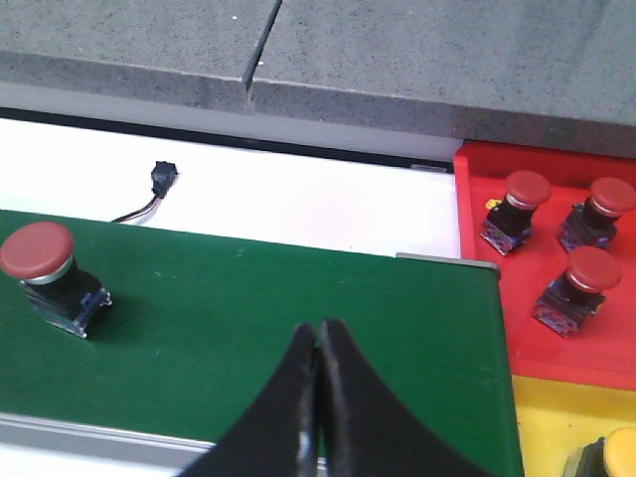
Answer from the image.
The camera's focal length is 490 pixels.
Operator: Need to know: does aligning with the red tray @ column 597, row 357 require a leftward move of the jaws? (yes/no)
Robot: No.
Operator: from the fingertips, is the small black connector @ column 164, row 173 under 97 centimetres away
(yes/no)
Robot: Yes.
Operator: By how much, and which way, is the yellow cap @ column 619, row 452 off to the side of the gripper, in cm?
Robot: Right 16.9 centimetres.
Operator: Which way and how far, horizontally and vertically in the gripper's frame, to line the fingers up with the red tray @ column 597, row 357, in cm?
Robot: Right 22.1 centimetres / down 16.5 centimetres.
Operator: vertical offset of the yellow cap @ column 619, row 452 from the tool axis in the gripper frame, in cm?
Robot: Down 14.7 centimetres.
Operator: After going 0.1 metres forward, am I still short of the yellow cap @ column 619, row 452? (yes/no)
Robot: Yes.
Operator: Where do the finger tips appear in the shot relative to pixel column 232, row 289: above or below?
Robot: Below.
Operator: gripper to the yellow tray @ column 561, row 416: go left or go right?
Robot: Right.
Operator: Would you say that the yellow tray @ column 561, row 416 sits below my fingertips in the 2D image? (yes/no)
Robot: Yes.
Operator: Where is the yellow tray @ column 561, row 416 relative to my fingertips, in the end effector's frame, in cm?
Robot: Right 17.8 centimetres / down 18.9 centimetres / forward 19.7 centimetres.
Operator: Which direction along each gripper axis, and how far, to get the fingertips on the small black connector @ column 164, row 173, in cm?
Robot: Left 15.6 centimetres / down 5.1 centimetres / forward 37.9 centimetres.
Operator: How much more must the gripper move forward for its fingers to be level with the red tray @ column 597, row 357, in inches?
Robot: ~9.3 inches.
